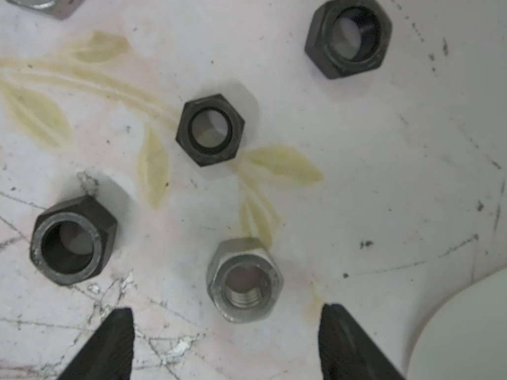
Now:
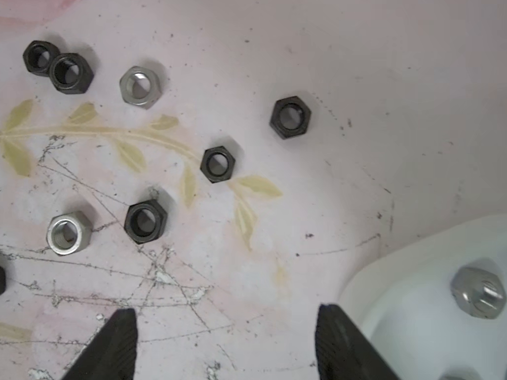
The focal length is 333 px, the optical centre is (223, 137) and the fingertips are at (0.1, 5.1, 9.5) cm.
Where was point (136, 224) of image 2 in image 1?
[57, 247]
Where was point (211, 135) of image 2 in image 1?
[194, 73]
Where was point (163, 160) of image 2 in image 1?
[102, 121]
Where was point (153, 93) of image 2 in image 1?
out of view
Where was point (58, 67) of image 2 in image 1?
out of view
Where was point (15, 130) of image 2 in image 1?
out of view
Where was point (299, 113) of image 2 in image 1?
[365, 29]
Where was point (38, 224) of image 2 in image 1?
out of view
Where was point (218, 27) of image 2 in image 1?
out of view
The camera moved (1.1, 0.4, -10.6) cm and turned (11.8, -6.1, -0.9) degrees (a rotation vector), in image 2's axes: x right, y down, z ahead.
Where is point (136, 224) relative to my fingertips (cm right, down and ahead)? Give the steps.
Match in image 1: (57, 247)
Lens distortion: small
With the camera's turn undone = (57, 247) rotated by (-11.8, 6.1, 0.9) degrees = (84, 320)
Disparity in y = 320 - 224 = 96 px
Pixels from centre = 320 - 137 = 183 px
Depth = (focal length × move down - pixels from centre × move ahead) / disparity = (333 × 0.4 - 183 × (-10.6)) / 96 = (133.2 - (-1939.8)) / 96 = 2073 / 96 = 21.6 cm
Right of the camera ≈ -5.7 cm
Down from the camera ≈ 5.3 cm
Offset = (right, down, depth) - fingertips = (-5.7, 5.3, 21.6) - (0.1, 5.1, 9.5) = (-5.8, 0.2, 12.1) cm
Between the fingers? no
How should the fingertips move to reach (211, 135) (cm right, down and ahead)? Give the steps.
Match in image 1: (194, 73)
Lens distortion: small
With the camera's turn undone = (194, 73) rotated by (-11.8, 6.1, 0.9) degrees = (230, 142)
Disparity in x = 230 - 211 = 19 px
Pixels from centre = 230 - 223 = 7 px
Depth = (focal length × move right - pixels from centre × move ahead) / disparity = (333 × 1.1 - 7 × (-10.6)) / 19 = (366.3 - (-74.2)) / 19 = 440.5 / 19 = 23.2 cm
Right of the camera = (x - centre x) × depth / focal length = (211 - 223) × 23.2 / 333 = -0.8 cm
Down from the camera = (y - centre y) × depth / focal length = (135 - 137) × 23.2 / 333 = -0.1 cm
Offset = (right, down, depth) - fingertips = (-0.8, -0.1, 23.2) - (0.1, 5.1, 9.5) = (-0.9, -5.2, 13.7) cm
Between the fingers? no
